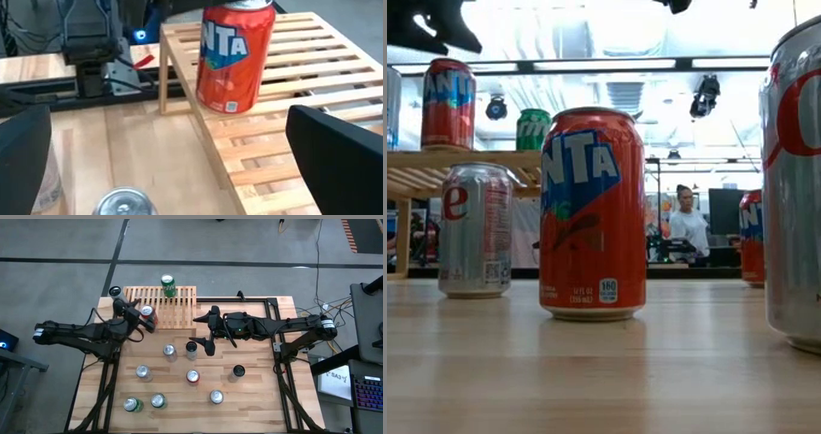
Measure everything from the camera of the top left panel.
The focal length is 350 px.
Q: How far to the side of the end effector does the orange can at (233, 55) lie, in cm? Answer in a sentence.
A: With respect to the gripper tips, the lateral displacement of the orange can at (233, 55) is 7.0 cm to the right.
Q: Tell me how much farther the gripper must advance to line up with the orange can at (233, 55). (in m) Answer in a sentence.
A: The orange can at (233, 55) lies ahead of the gripper tips, along the gripper axis, by 0.211 m.
